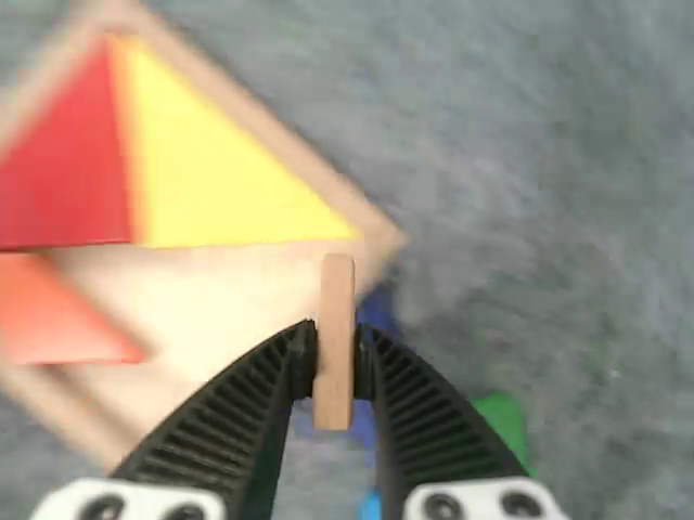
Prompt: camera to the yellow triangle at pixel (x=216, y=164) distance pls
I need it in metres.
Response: 0.160m

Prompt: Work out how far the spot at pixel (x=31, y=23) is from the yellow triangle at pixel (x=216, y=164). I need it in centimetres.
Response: 8.0cm

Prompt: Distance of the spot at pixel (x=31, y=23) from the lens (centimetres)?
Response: 16.3cm

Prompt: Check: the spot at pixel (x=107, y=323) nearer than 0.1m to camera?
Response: No

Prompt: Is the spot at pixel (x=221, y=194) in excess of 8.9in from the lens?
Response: No

